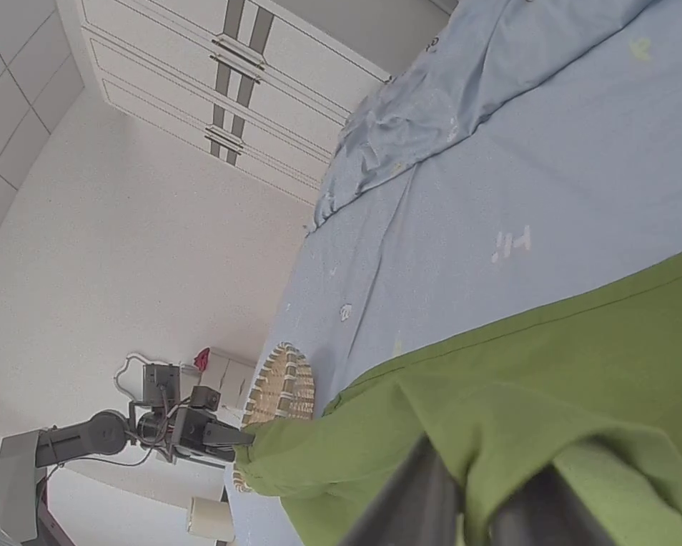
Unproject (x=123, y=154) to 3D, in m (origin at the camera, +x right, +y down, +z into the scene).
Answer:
(-1.964, -0.956, 3.122)

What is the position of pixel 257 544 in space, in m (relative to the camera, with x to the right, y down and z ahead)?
(-0.204, 0.550, 0.703)

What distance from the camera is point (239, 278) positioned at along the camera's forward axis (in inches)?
132.01

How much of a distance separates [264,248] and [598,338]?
324.3 centimetres

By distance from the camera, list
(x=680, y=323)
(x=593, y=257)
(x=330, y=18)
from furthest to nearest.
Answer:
1. (x=330, y=18)
2. (x=593, y=257)
3. (x=680, y=323)

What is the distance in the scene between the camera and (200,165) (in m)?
3.039

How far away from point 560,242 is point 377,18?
51.97 inches

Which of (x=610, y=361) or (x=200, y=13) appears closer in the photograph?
(x=610, y=361)

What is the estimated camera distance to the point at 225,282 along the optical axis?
335.0cm

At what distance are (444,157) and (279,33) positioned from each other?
103.4 cm

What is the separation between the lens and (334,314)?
2.426 ft

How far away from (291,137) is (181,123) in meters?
0.838

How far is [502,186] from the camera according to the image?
14.41 inches

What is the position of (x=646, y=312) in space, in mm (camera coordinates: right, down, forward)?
(169, 27, 163)

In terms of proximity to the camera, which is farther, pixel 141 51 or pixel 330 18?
pixel 141 51

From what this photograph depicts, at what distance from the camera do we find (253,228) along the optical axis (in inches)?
129.38

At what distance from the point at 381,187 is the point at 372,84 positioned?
0.714 meters

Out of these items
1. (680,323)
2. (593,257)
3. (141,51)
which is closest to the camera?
(680,323)

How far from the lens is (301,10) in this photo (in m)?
1.117

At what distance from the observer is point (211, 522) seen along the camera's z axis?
3.034 m

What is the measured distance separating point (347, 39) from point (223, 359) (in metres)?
2.952

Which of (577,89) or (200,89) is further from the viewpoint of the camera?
(200,89)

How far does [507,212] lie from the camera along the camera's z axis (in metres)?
0.338
